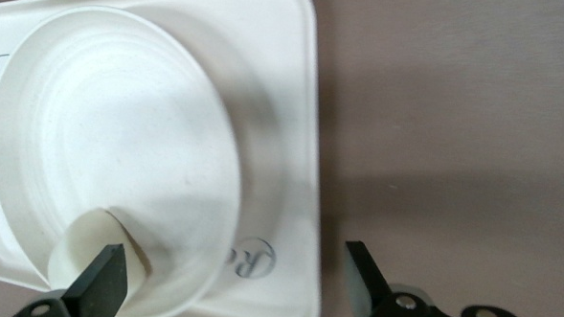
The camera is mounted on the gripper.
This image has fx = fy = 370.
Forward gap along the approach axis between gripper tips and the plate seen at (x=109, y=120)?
102 millimetres or so.
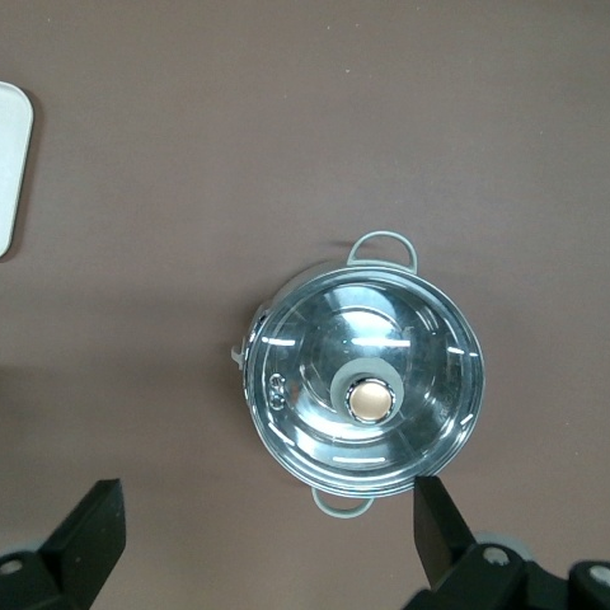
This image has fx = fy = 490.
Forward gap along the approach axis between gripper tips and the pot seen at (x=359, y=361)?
300 millimetres or so.
